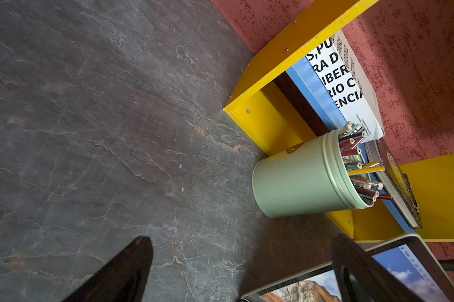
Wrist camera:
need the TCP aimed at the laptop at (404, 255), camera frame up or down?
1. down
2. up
1
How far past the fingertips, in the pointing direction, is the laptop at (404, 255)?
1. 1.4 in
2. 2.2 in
1
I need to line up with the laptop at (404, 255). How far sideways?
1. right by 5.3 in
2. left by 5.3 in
1
